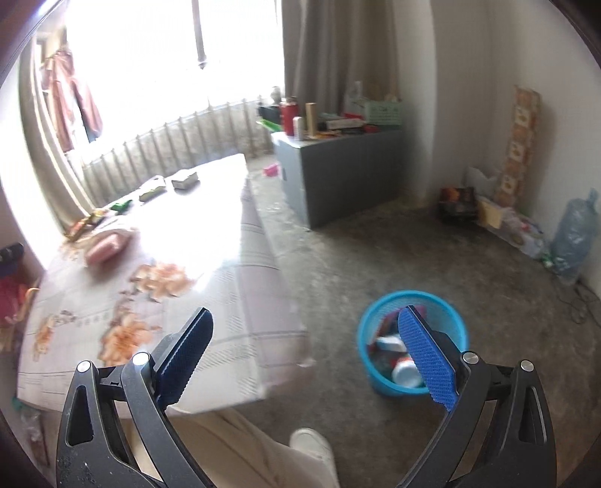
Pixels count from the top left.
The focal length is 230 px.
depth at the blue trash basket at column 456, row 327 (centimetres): 42.7
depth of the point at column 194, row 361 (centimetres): 8.4
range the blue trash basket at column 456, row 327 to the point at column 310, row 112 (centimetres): 95.7
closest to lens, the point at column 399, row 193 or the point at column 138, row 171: point at column 399, row 193
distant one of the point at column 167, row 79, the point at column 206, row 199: point at column 167, row 79
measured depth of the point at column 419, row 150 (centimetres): 103.6
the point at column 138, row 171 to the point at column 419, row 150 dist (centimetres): 232.3
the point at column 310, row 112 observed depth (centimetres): 88.8
